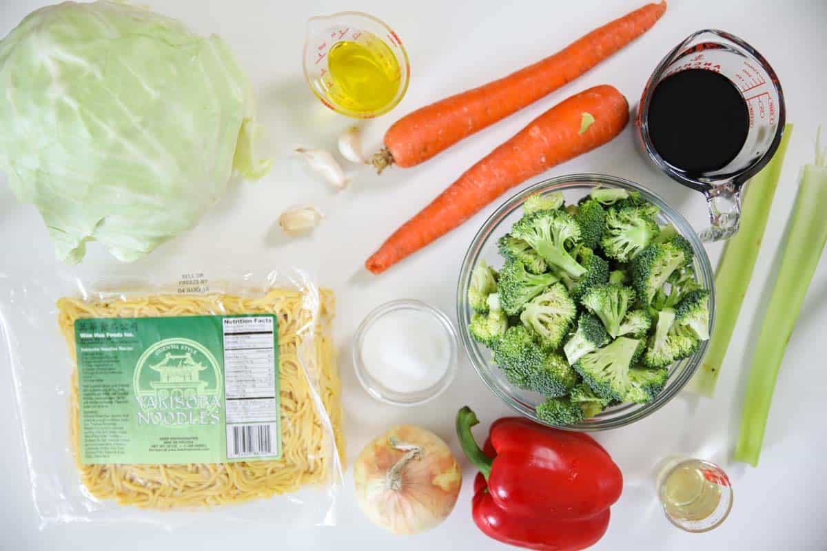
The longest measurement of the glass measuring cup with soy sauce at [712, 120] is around 14.7 centimetres.
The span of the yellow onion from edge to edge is 7.8 centimetres.
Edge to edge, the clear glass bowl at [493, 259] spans 17.9 centimetres.
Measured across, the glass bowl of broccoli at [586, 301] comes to 16.5 centimetres.
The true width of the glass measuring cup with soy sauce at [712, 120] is 10.4 centimetres.
